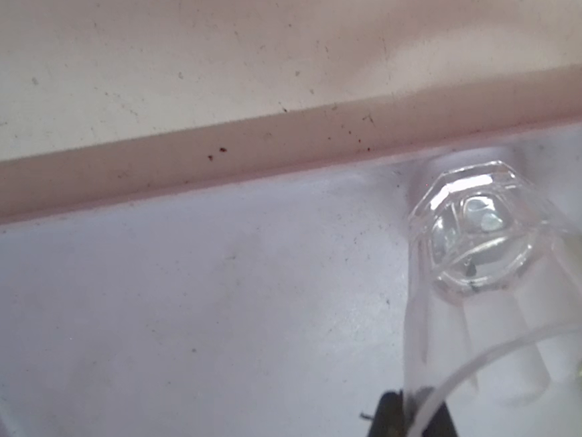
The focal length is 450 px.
Okay, point <372, 435> versus point <190, 425>: which one's closer to the camera? Answer in a sentence. -> Point <372, 435> is nearer the lens.
Okay, point <413, 60> versus point <259, 333>: which one's closer to the camera? Answer in a sentence. -> Point <413, 60> is nearer the lens.
Okay, point <174, 422> versus point <351, 167>: which one's closer to the camera? Answer in a sentence. -> Point <351, 167> is nearer the lens.
What distance separates point <112, 218> from point <413, 60>? Answer in centimeters. Answer in a sentence. -> It's about 10.2 cm.
What distance separates point <112, 218> from the camera? Answer in centimeters. Answer in a sentence. -> I'd say 15.7 cm.
